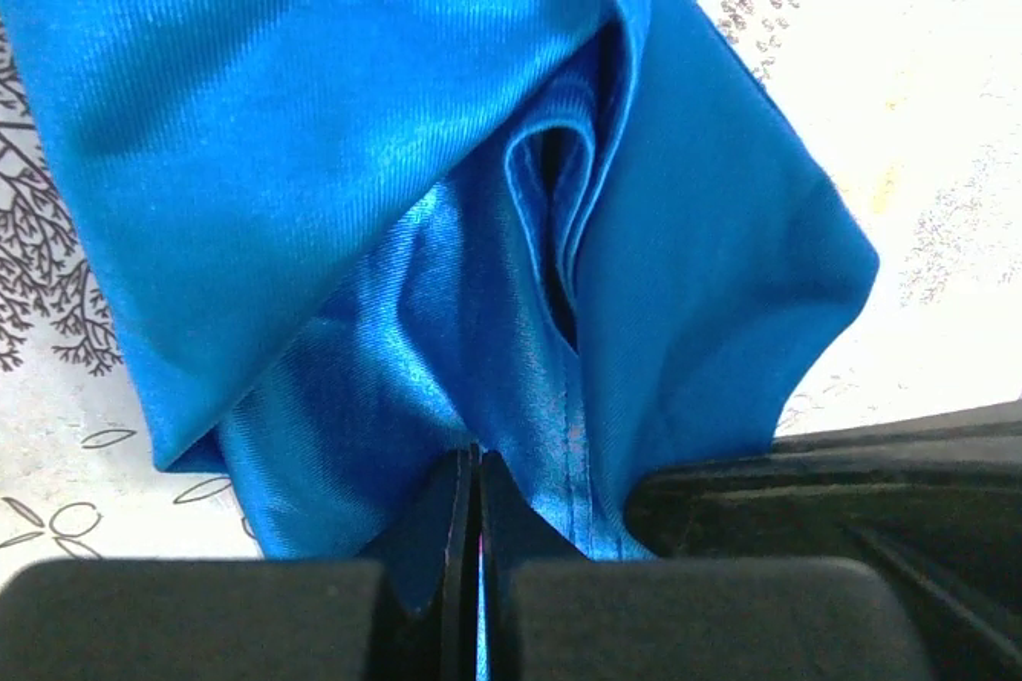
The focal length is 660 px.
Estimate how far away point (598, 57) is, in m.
0.105
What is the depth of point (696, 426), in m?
0.119
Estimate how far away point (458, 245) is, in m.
0.120
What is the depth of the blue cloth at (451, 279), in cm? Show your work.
Real size: about 12.6 cm
Opposite edges: (98, 279), (872, 279)
Size in pixels = 872 - 98 = 774 px
Depth = focal length * real size / size in pixels = 660 * 12.6 / 774 = 10.7 cm
